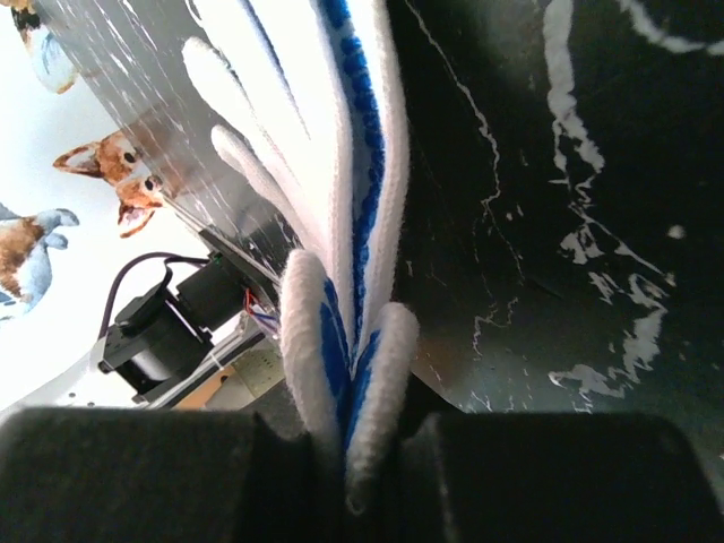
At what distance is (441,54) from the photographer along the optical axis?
0.256 feet

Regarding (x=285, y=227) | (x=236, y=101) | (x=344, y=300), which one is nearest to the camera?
(x=344, y=300)

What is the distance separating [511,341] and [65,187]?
71.0cm

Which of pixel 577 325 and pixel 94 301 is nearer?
pixel 577 325

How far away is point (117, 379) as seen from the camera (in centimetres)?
41.1

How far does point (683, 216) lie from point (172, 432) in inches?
2.73

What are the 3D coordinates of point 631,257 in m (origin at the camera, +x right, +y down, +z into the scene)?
(0.045, -0.003, 0.073)

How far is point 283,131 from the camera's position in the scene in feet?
0.366

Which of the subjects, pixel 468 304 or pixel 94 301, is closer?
pixel 468 304

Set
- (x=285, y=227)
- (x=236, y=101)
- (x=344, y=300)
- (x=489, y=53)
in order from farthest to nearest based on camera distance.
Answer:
(x=285, y=227) → (x=236, y=101) → (x=344, y=300) → (x=489, y=53)

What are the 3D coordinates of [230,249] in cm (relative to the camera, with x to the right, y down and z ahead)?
(-13.9, -2.8, 46.5)

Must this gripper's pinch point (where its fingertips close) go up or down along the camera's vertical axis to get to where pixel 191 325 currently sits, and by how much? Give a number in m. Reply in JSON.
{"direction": "down", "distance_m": 0.030}

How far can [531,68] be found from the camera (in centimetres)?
6.6

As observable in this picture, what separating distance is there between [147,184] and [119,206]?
0.176ft

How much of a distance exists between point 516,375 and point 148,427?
121 mm

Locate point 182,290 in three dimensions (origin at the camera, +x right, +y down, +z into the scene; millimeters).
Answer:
(-182, 14, 447)

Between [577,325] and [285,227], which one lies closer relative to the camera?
[577,325]

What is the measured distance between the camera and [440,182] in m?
0.103

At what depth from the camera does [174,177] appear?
0.466 meters

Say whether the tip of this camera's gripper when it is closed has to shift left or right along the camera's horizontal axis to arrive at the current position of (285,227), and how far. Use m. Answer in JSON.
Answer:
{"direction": "left", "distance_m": 0.039}

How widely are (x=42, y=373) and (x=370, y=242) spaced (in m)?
0.794

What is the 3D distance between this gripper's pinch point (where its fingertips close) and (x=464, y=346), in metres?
0.038

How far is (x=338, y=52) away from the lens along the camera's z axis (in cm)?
8.4

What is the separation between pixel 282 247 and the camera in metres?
0.275

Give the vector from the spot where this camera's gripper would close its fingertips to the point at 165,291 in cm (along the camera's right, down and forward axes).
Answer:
(-19.3, -0.5, 28.8)

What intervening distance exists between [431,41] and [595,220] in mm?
42

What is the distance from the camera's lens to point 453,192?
102mm
